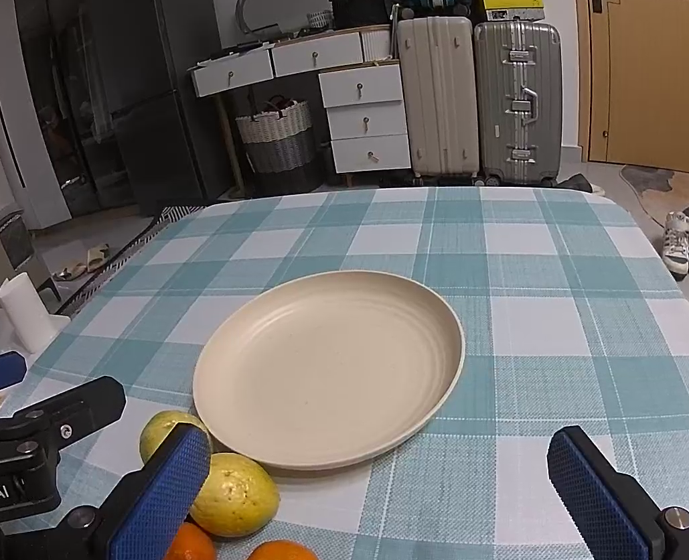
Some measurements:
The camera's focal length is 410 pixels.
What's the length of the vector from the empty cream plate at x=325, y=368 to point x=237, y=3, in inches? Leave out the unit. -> 91.0
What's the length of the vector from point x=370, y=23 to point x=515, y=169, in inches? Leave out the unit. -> 36.2
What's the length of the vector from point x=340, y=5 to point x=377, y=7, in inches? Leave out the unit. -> 6.7
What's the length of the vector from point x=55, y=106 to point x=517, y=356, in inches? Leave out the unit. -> 121.1
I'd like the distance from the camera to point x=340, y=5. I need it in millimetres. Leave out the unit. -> 1547
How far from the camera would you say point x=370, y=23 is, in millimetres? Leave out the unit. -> 1541
